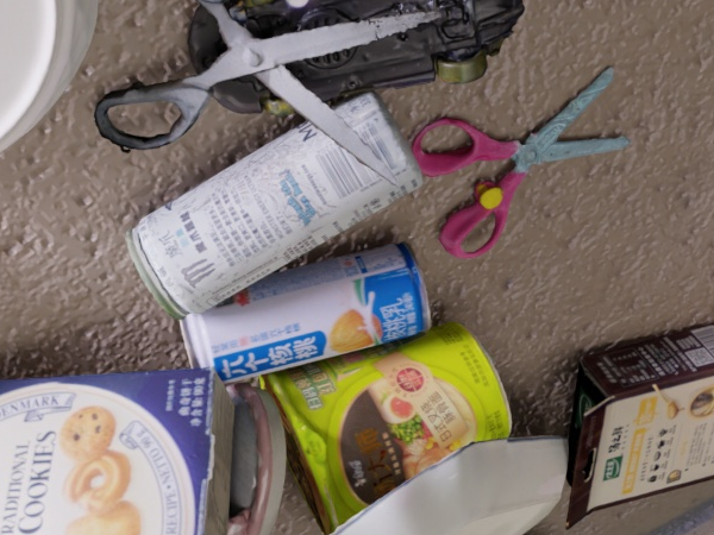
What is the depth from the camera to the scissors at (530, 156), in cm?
59.7
